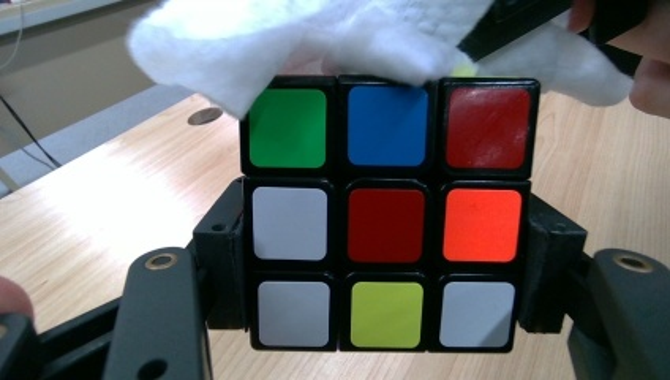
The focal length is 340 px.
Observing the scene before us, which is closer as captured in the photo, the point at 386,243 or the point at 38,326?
the point at 386,243

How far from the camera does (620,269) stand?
0.06m

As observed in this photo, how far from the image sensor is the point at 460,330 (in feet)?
0.26

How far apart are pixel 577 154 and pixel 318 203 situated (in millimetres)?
312

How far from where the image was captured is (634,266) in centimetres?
6.6

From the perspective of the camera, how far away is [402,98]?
0.233 ft

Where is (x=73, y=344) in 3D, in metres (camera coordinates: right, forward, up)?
(-0.049, 0.063, -0.029)

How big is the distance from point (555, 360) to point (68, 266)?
1.162 ft

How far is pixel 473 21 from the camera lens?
0.234 ft

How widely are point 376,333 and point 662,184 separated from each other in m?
0.30

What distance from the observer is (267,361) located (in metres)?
0.20

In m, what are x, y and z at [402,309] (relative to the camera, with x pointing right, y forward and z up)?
(0.016, 0.080, -0.028)

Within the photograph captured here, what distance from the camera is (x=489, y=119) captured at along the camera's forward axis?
0.07 m

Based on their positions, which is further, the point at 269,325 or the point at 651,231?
the point at 651,231

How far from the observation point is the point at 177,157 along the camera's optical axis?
395mm

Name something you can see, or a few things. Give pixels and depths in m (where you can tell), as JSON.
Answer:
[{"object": "puzzle cube", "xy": [387, 214], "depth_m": 0.077}, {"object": "wipe", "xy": [316, 38]}]

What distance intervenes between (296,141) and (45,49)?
161.1 centimetres

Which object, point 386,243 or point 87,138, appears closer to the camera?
point 386,243
